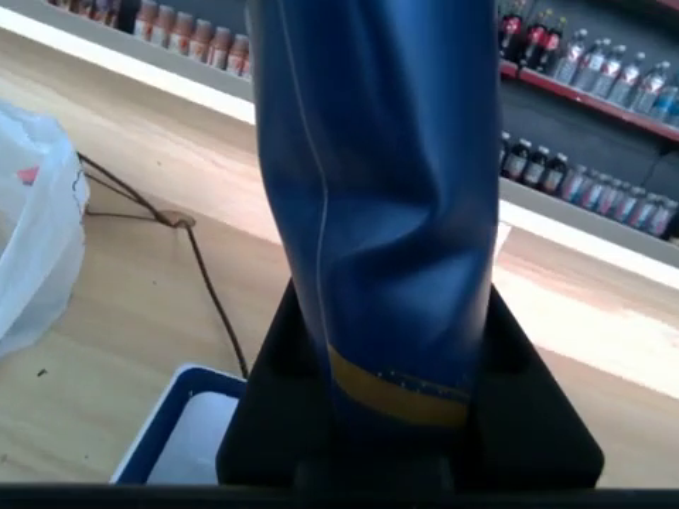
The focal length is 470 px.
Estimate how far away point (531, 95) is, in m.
1.93
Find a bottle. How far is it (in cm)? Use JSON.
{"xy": [628, 77], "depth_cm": 171.6}
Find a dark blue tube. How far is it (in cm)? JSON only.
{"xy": [381, 212], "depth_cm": 5.6}
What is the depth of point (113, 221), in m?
0.54
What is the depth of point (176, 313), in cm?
44.2
